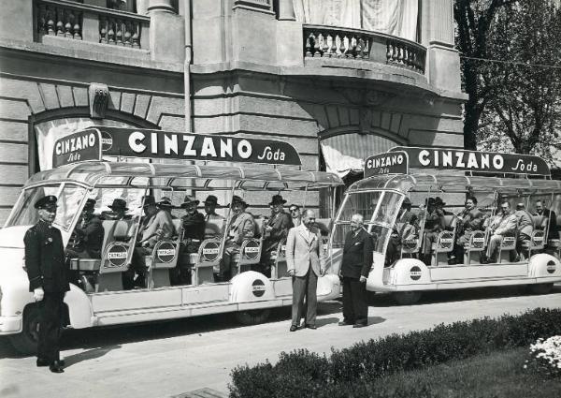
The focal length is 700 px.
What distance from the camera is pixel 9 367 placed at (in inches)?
344

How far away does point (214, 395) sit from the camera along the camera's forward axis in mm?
7141

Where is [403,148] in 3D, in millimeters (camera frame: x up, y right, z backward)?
(1107, 2695, -15312)

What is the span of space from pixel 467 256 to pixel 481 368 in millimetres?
8174

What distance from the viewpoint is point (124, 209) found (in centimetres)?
1184

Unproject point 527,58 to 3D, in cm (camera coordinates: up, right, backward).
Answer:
(579, 1020, -2883)

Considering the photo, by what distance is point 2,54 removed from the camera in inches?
583

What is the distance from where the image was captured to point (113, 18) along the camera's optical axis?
1684 centimetres

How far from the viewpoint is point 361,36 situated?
1927 cm

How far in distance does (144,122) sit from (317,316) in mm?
7050

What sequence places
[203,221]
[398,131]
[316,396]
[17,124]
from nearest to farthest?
[316,396] → [203,221] → [17,124] → [398,131]

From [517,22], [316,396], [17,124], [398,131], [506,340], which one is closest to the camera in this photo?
[316,396]

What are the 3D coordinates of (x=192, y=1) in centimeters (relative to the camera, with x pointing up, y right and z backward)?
(518, -232, -1833)

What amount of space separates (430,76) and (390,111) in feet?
7.89

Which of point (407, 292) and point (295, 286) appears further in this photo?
point (407, 292)

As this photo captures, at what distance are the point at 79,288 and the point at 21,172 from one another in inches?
245

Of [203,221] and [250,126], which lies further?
[250,126]

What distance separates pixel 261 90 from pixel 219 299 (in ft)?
25.3

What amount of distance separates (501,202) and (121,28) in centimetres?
1006

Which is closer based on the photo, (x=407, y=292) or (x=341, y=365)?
(x=341, y=365)

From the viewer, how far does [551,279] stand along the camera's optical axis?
15.8m

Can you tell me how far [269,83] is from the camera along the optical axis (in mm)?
18156

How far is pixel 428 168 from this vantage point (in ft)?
51.0
